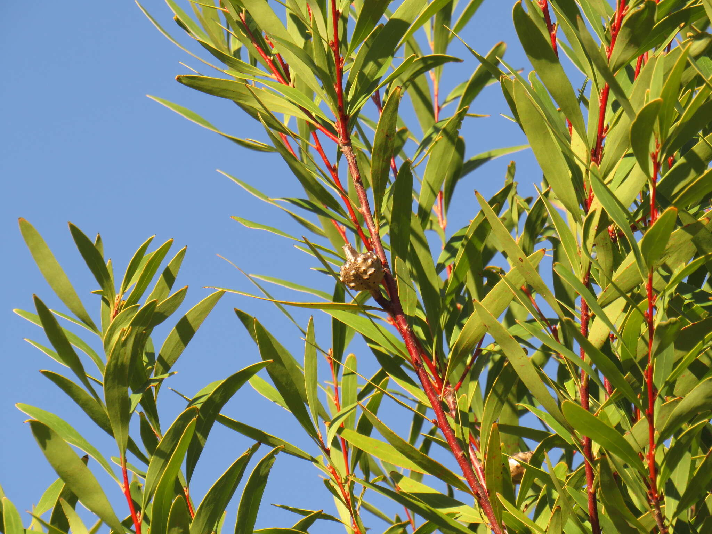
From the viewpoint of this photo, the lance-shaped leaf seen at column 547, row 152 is 19 inches away.
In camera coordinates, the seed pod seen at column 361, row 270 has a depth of 20 inches.
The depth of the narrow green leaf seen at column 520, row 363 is 18 inches.
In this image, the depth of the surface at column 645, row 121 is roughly 17 inches.
